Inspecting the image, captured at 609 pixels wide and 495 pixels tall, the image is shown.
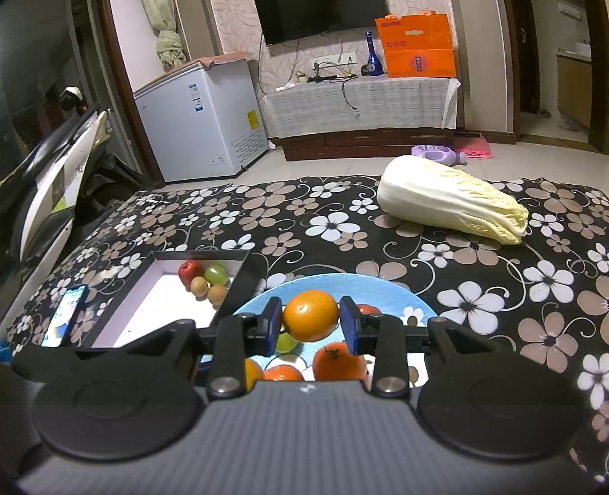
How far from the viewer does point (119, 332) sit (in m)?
0.297

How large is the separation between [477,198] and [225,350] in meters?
0.322

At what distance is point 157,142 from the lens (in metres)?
2.007

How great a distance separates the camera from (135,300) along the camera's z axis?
33.3 centimetres

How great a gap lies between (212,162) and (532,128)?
8.777 ft

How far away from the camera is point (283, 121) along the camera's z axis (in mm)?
1809

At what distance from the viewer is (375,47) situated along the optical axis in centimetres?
156.9

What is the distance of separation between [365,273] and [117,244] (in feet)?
1.746

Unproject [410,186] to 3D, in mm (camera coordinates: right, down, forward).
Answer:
(123, -58, 325)

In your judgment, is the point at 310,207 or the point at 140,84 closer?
the point at 310,207

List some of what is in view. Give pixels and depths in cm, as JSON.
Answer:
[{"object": "napa cabbage", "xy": [452, 203], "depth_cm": 30.5}]

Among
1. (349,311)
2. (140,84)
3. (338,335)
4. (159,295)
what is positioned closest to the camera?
(349,311)

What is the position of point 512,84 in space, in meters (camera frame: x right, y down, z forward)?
(1.416, -1.042, 1.377)

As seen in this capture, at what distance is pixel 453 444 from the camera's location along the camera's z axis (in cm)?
3.6

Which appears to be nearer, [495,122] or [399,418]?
[399,418]

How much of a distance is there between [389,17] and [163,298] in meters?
1.638

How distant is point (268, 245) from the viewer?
0.401 metres

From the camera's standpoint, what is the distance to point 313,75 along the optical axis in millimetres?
1926
